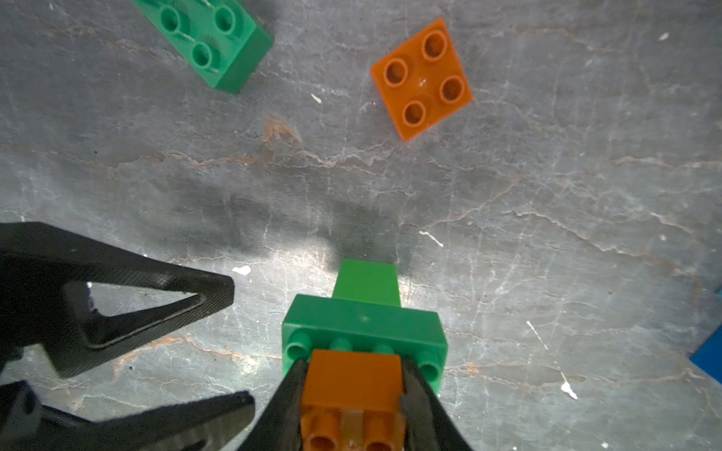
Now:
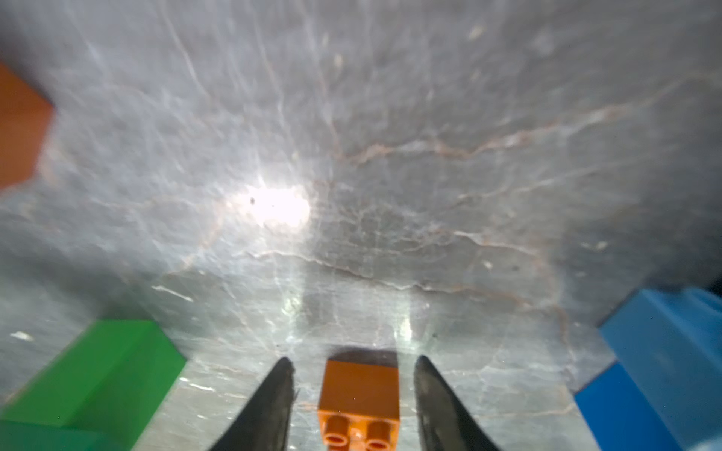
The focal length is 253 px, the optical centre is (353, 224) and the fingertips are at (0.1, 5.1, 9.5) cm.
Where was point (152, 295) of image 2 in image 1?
[413, 239]
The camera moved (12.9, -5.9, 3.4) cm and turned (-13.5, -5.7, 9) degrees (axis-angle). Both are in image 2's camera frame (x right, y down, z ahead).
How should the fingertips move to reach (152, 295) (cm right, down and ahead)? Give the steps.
Same point in image 1: (413, 239)
Lens distortion: small
Corrected for the turn = (413, 239) rotated by (13.5, 5.7, -9) degrees = (439, 166)
Shift in x = 439 - 152 = 287 px
Pixels from centre = 439 - 353 = 86 px
Depth = (focal length × move right - pixels from centre × move ahead) / shift = (253 × 12.9 - 86 × 3.4) / 287 = (3263.7 - 292.4) / 287 = 2971.3 / 287 = 10.4 cm
Right of the camera ≈ -8.3 cm
Down from the camera ≈ 2.7 cm
From the fingertips = (right, down, depth) - fingertips = (-8.3, 2.7, 10.4) - (0.1, 5.1, 9.5) = (-8.4, -2.4, 0.9) cm
Would closing now pinch that exact spot? no
